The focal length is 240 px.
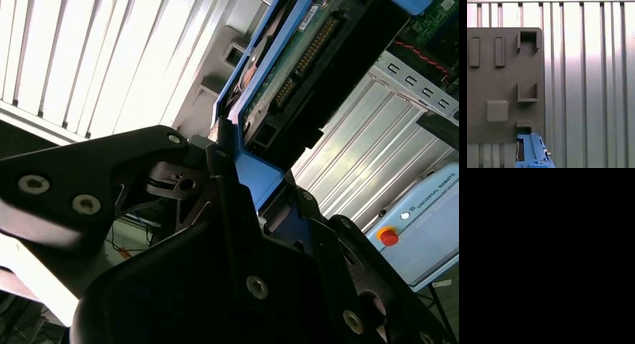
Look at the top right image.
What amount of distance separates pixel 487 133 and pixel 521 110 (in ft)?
0.25

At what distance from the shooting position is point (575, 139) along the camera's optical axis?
1.526ft

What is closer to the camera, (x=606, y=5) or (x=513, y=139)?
(x=513, y=139)

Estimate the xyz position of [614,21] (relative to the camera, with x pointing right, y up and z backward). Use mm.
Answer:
(122, 121, -486)

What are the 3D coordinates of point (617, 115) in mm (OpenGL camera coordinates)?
(125, -61, -478)

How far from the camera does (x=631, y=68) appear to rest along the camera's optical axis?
0.49 metres

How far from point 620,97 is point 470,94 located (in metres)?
0.29

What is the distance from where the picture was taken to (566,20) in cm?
47.2

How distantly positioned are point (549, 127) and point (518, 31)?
0.19m

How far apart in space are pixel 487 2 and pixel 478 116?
0.715 ft

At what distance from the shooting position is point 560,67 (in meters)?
0.47

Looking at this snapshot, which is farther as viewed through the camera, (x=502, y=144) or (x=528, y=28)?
(x=502, y=144)

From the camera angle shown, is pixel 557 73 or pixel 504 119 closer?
pixel 504 119

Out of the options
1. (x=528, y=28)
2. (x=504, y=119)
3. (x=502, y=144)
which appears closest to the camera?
(x=504, y=119)

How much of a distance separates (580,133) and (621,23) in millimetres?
228

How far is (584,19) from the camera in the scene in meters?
0.48

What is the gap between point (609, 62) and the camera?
480 mm

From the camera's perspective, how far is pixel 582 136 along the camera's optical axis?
0.47m

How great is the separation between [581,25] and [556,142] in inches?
9.11

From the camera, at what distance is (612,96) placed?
1.570 feet

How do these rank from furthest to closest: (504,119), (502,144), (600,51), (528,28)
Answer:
(600,51) > (502,144) > (528,28) > (504,119)

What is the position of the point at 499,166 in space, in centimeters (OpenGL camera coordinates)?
(-9.7, -15.7, -44.1)

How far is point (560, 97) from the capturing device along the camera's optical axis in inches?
18.26
